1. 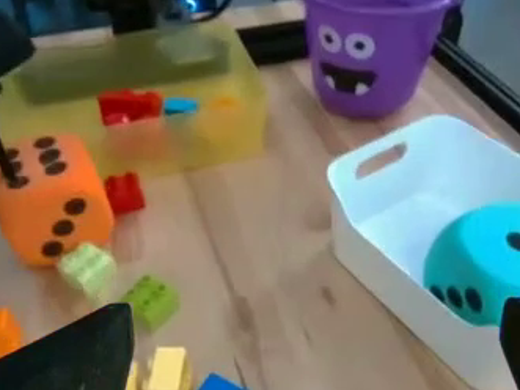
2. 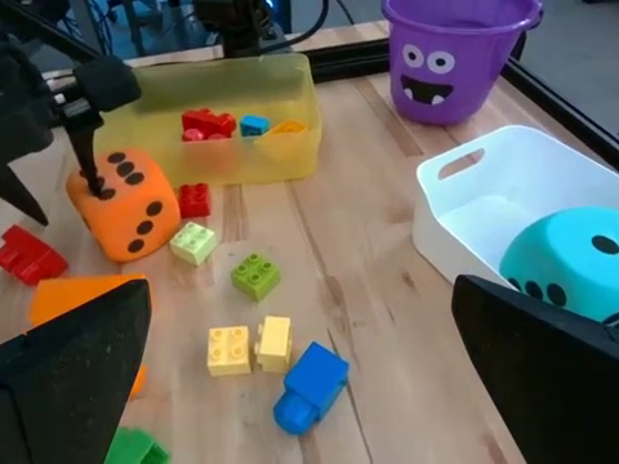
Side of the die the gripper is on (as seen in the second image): right
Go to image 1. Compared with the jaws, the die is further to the right in the image.
